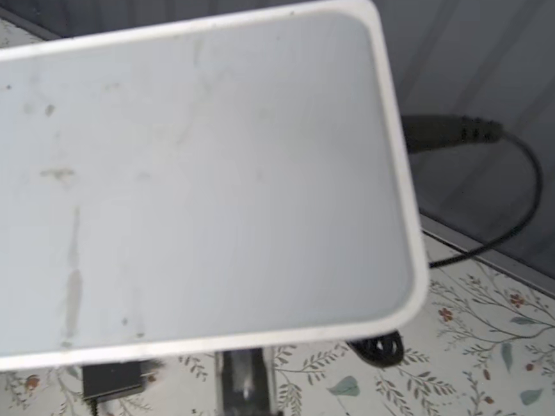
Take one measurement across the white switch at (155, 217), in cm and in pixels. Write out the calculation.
Physical size ≈ 7.5 cm
Edge pixels: (127, 30), (176, 355)
Size in pixels = √((176 - 127)² + (355 - 30)²) = 329 px
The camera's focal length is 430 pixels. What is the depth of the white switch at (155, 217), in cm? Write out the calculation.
Distance = focal length · physical size / size in pixels = 430 · 7.5 / 329 = 9.8 cm
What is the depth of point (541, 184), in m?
0.441
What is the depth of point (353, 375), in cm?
42.8
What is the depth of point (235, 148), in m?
0.094
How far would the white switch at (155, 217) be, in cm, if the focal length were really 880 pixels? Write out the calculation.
Distance = focal length · physical size / size in pixels = 880 · 7.5 / 329 = 20.1 cm
